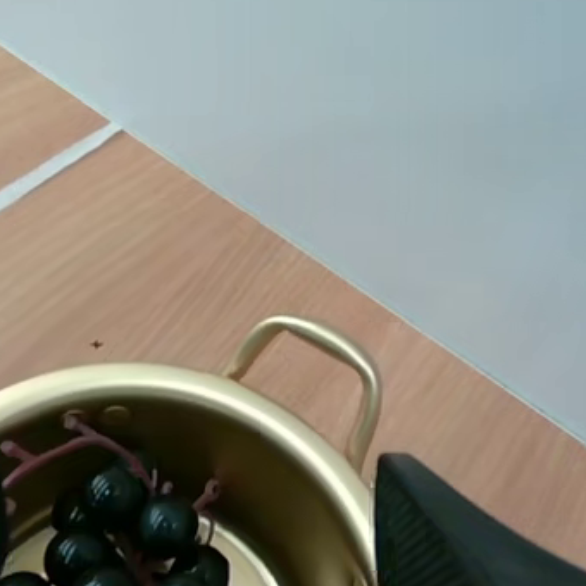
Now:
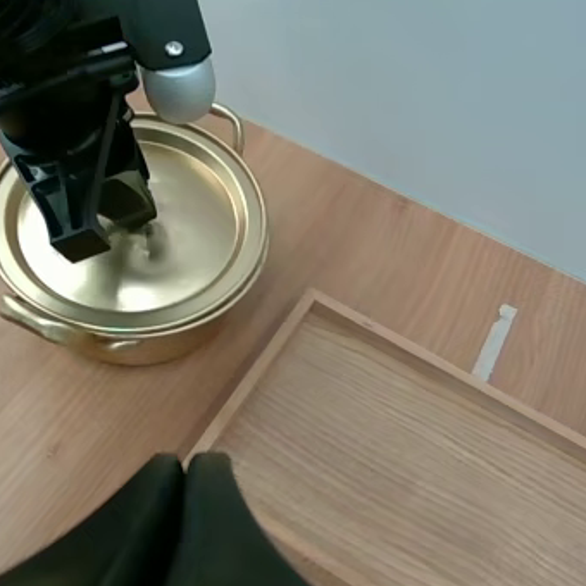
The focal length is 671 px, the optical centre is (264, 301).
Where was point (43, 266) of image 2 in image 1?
out of view
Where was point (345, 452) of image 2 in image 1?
out of view
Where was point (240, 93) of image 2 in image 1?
[360, 255]
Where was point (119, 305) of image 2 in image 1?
out of view
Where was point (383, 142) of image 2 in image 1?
out of view
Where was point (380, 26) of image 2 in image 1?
out of view
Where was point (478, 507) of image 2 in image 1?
out of view
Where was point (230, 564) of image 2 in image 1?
on the gripper
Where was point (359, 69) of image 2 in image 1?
out of view
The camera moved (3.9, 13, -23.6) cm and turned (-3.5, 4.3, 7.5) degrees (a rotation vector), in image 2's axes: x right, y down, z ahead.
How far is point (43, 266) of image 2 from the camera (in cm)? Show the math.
Match in image 1: out of view, so can't triangulate
Depth by eye ≈ 38.7 cm
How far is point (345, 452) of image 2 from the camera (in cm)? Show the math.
Match in image 1: out of view, so can't triangulate
Depth by eye ≈ 41.0 cm
